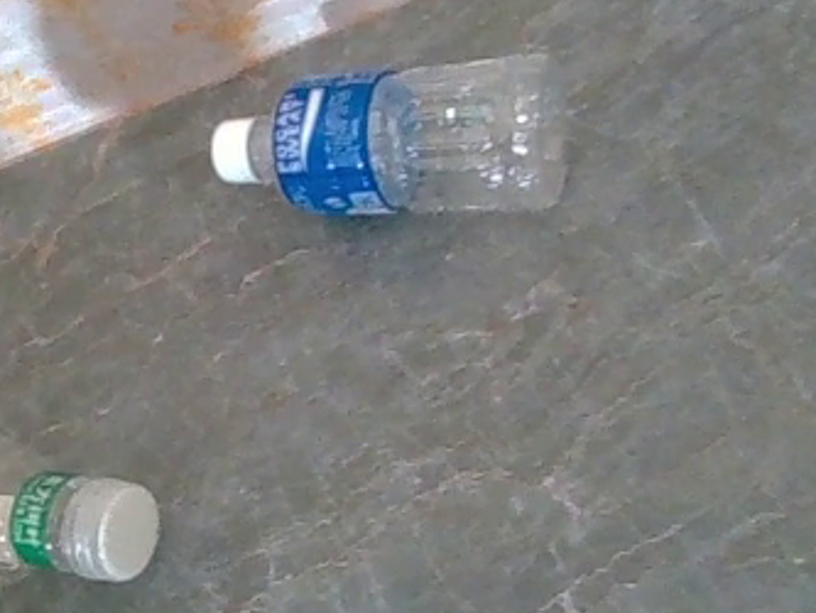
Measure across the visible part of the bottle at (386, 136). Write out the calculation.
Real size ≈ 5.9 cm
Opposite edges: (384, 73), (390, 213)
Size in pixels = √((390 − 384)² + (213 − 73)²) = 140 px
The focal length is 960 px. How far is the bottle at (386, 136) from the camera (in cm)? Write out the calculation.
Depth = focal length × real size / size in pixels = 960 × 5.9 / 140 = 40.5 cm
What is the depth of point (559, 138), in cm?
41.7
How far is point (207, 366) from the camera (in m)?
0.451
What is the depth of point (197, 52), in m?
0.546
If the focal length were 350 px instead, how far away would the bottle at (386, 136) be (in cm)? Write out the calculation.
Depth = focal length × real size / size in pixels = 350 × 5.9 / 140 = 14.8 cm
